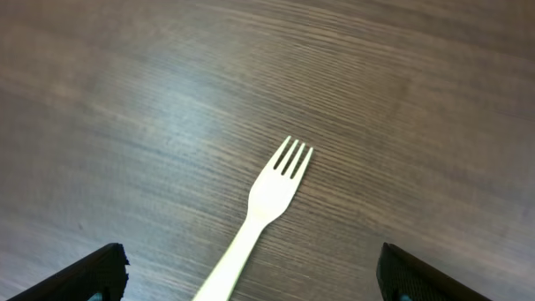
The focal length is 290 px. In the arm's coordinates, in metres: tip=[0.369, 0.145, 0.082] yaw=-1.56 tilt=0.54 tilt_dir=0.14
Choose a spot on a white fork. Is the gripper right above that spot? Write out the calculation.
White fork: at (275, 186)
Spot straight below the gripper: (262, 219)
Error right in the picture: about 0.008 m
Error up in the picture: about 0.021 m
Picture right, in the arm's axes = (cos(yaw), sin(yaw)) = (cos(-1.56), sin(-1.56)) = (0.011, -1.000)
Picture up, in the arm's axes = (-sin(yaw), cos(yaw)) = (1.000, 0.011)
Move = error right * picture right + error up * picture up = 0.008 * (0.011, -1.000) + 0.021 * (1.000, 0.011) = (0.021, -0.008) m
Target = tip + move = (0.369, 0.145) + (0.021, -0.008) = (0.390, 0.137) m
Length of the move = sqrt(0.021^2 + (-0.008)^2) = 0.022 m
Lined up (within 0.02 m)? 0.022 >= 0.02, so no
